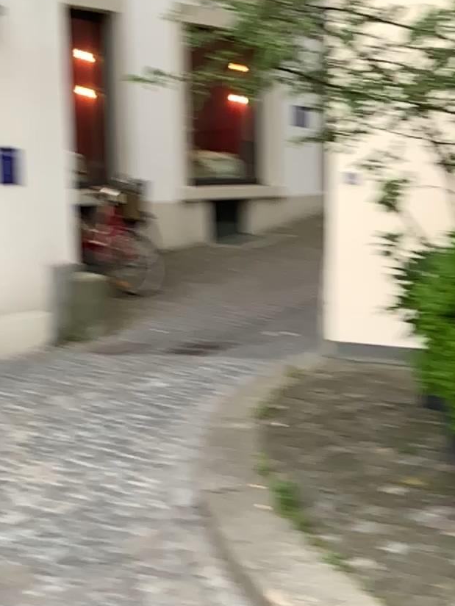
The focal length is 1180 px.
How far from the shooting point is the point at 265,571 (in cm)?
396

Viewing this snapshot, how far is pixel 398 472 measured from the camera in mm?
4840

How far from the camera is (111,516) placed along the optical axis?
481 centimetres

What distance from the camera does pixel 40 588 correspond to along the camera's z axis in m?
4.02
